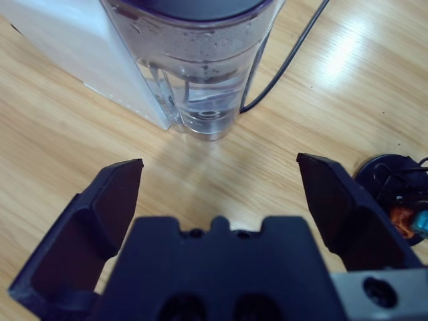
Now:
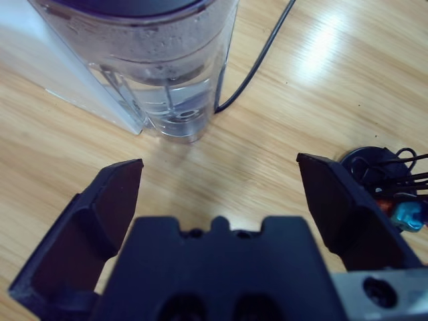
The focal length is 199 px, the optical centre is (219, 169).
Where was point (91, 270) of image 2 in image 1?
on the gripper
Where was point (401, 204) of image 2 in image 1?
[422, 212]
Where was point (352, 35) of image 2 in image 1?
[379, 43]
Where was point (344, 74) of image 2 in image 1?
[370, 81]
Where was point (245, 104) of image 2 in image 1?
[270, 106]
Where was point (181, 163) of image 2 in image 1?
[205, 159]
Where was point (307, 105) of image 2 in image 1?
[331, 110]
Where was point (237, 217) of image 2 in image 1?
[255, 214]
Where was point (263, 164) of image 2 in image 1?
[284, 165]
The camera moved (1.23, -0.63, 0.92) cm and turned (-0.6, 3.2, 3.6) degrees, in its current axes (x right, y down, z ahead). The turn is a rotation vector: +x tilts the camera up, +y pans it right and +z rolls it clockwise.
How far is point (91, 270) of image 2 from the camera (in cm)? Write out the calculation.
In image 1: it moves with the camera, so can't triangulate
Depth by eye ≈ 7.5 cm
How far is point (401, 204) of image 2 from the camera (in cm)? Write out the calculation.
In image 1: (422, 212)
Lens distortion: too large to triangulate
Depth by eye ≈ 17.8 cm
